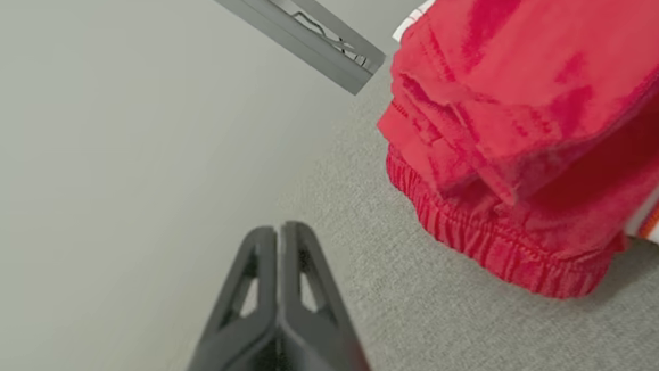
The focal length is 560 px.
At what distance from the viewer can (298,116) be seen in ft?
2.465

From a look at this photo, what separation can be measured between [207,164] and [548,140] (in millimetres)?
671

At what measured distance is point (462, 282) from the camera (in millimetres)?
227

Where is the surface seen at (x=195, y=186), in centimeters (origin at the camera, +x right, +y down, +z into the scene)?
(-19.1, 0.1, 79.1)

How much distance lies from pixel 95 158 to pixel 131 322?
0.313 metres

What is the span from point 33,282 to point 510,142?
88.7 cm

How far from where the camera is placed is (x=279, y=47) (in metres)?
0.697

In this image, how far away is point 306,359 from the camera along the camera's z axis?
73 mm

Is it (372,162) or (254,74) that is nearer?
(372,162)

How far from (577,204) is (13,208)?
80.9 cm

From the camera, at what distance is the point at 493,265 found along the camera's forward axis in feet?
0.598

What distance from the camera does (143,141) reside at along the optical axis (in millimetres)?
743

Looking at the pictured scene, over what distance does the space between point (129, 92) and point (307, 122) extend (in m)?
0.238

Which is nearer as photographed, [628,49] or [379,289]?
[628,49]

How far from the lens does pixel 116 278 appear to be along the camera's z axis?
34.05 inches

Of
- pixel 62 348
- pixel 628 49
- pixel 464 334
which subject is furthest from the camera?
pixel 62 348

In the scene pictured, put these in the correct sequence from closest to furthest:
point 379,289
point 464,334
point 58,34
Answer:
point 464,334
point 379,289
point 58,34

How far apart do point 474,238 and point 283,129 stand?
590 millimetres

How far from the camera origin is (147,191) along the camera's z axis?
78.6 cm

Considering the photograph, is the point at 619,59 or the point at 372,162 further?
the point at 372,162

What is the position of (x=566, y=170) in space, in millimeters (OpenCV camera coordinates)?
(64, -4, 159)

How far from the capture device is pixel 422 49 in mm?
219

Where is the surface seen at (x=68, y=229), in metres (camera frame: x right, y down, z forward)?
(-0.385, 0.066, 0.807)
